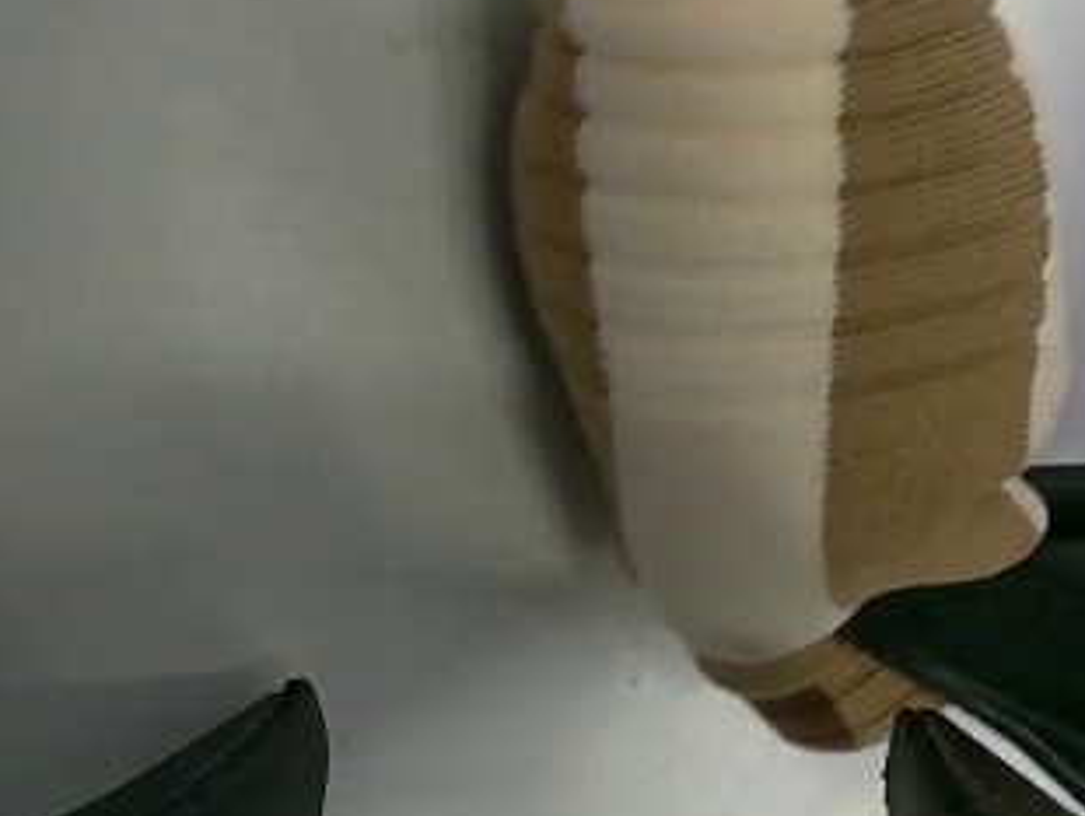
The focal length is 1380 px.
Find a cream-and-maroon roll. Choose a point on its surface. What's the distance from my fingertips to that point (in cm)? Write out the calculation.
Where the fingertips would meet: pixel (605, 732), depth ~ 14.9 cm
Cream-and-maroon roll: pixel (785, 229), depth ~ 12.8 cm
Forward = object depth - fingertip depth = 12.8 - 14.9 = -2.1 cm
Right of the fingertips ~ 1.8 cm
Down from the fingertips ~ -4.9 cm
Distance = sqrt(forward**2 + right**2 + down**2) = sqrt((-2.1)**2 + 1.8**2 + (-4.9)**2) = 5.6 cm
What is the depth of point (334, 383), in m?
0.145
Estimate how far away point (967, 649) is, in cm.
17.3
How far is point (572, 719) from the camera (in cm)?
19.3
